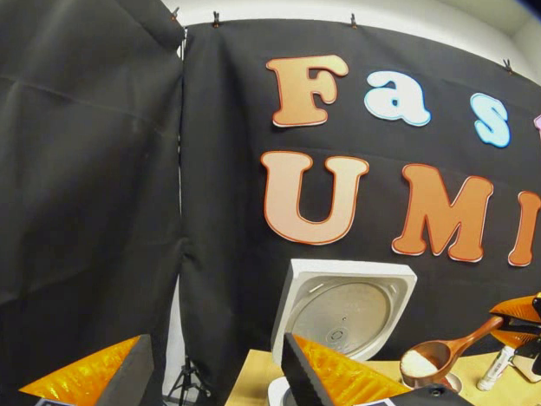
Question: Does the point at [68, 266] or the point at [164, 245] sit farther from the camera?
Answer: the point at [164, 245]

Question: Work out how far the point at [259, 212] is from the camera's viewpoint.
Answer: roughly 94.0 centimetres

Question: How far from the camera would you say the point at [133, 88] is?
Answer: roughly 63.9 centimetres

